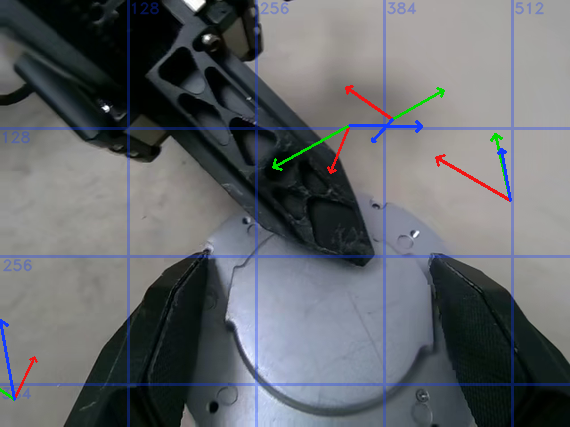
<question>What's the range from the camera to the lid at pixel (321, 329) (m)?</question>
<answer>About 0.090 m from the camera.</answer>
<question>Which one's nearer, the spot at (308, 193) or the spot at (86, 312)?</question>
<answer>the spot at (308, 193)</answer>
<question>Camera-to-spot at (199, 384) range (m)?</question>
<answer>Roughly 0.086 m from the viewpoint.</answer>
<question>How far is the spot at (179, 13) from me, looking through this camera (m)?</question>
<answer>The depth is 0.085 m.</answer>
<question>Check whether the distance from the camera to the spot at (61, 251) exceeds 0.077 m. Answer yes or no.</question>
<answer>yes</answer>
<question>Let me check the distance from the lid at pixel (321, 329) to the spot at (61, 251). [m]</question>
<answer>Around 0.111 m, point to point.</answer>
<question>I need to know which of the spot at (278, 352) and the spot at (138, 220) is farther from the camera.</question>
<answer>The spot at (138, 220) lies farther out.</answer>
